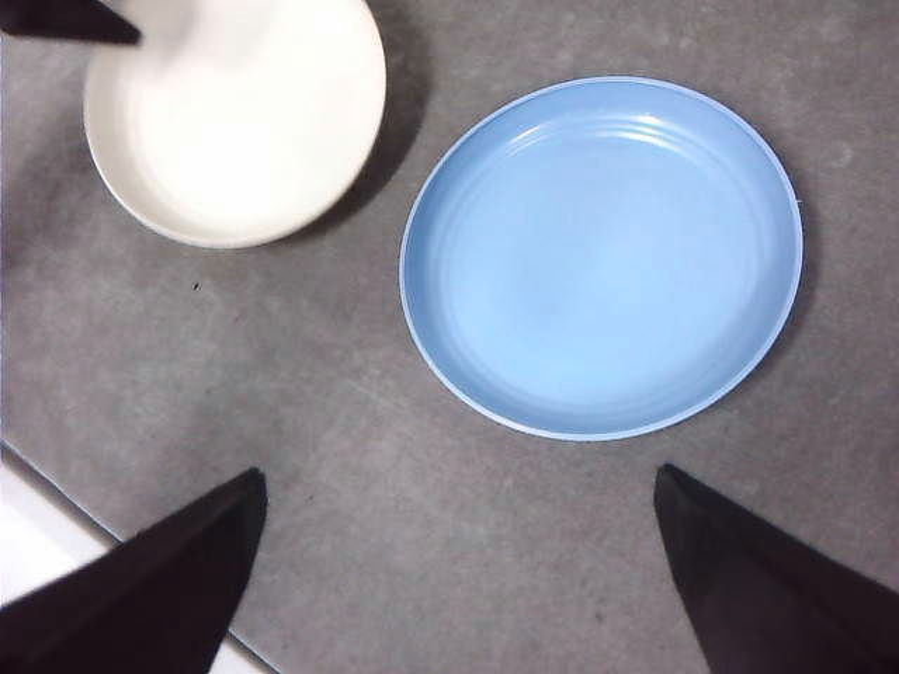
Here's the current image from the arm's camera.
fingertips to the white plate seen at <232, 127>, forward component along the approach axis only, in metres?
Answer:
About 0.342 m.
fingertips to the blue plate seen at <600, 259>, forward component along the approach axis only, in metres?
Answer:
About 0.227 m.
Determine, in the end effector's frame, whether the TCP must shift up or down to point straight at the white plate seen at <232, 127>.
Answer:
Up.
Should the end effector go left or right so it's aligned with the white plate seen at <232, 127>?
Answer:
Left.
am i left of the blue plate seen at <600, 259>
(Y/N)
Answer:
Y.
